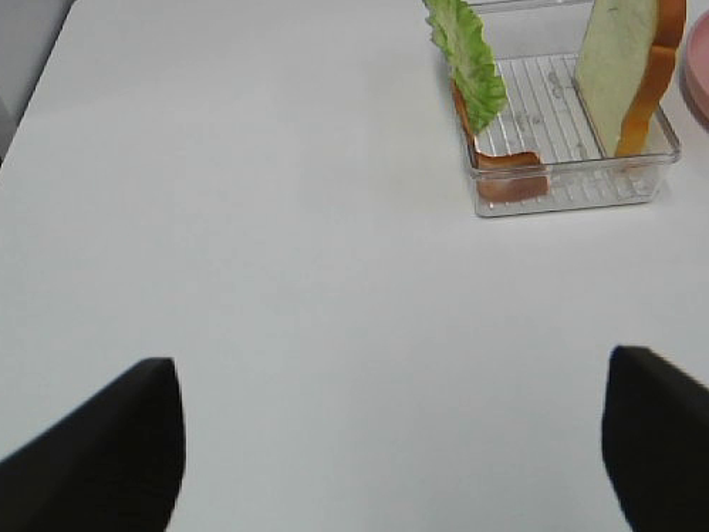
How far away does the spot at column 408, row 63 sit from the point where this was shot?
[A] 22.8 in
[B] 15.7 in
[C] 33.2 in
[A] 22.8 in
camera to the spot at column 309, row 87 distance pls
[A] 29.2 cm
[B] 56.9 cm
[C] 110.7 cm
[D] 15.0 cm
[B] 56.9 cm
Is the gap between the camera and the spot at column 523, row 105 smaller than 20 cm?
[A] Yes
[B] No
[B] No
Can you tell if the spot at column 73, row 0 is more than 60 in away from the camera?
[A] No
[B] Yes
[A] No
